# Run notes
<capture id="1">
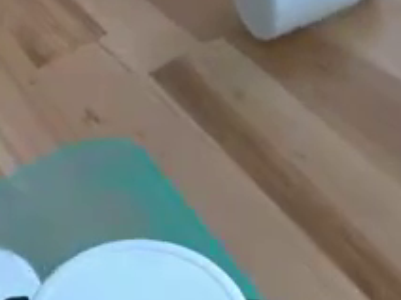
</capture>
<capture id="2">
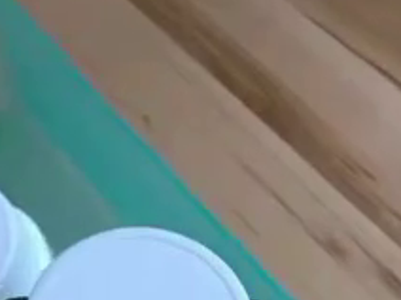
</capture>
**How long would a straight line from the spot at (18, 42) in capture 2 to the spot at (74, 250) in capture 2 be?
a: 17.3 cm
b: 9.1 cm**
a

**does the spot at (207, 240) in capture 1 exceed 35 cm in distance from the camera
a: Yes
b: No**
b

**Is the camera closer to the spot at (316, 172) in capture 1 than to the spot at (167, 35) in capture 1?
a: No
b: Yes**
b

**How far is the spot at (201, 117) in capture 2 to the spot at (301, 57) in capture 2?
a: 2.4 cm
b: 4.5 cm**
b

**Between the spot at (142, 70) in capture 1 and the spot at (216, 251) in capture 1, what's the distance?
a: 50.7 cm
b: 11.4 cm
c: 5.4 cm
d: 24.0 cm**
b

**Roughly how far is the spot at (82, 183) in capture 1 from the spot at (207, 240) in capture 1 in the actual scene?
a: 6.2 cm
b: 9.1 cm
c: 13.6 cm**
a

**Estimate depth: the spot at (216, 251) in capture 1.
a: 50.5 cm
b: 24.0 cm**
b

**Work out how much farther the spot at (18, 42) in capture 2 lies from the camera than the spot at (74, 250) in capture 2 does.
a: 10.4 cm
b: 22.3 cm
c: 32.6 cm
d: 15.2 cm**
d

